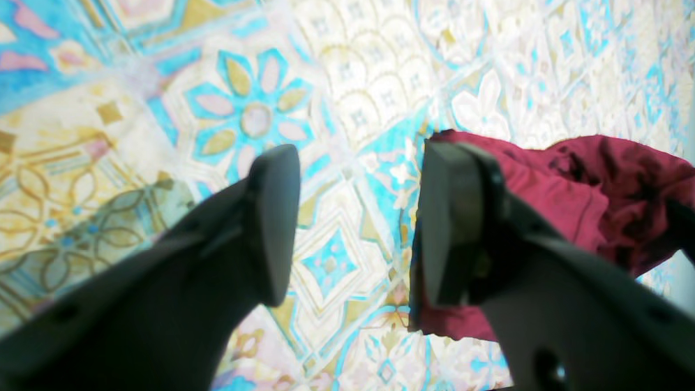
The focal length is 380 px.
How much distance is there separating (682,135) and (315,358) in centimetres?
83.9

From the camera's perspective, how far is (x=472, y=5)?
293 millimetres

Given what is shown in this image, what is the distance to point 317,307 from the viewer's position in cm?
21.6

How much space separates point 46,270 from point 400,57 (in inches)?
8.44

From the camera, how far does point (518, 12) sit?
0.332m

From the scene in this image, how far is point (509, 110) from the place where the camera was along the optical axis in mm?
328

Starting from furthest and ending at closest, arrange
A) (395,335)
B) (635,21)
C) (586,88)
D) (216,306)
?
(635,21)
(586,88)
(395,335)
(216,306)

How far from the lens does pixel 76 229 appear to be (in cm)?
15.3

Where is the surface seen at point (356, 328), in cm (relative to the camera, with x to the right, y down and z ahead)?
(0.6, 8.1, 23.3)

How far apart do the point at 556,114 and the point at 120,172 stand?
388 millimetres

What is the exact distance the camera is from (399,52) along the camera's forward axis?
24.9 centimetres

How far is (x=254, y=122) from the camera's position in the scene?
0.193 metres

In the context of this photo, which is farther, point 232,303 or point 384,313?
point 384,313

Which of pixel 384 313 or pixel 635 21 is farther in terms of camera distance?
pixel 635 21

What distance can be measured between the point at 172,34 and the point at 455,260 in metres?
0.157

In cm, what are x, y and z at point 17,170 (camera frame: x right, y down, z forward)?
(-11.8, -0.9, 14.2)

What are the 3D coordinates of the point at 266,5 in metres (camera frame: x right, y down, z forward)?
(-0.041, -0.096, 0.195)

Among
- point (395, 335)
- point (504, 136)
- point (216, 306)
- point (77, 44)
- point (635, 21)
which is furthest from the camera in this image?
point (635, 21)

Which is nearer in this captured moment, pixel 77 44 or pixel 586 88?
pixel 77 44

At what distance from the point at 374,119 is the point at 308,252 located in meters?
0.092

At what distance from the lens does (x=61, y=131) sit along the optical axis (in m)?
0.149

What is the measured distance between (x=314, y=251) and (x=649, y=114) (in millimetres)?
627

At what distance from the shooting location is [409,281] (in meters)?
0.259
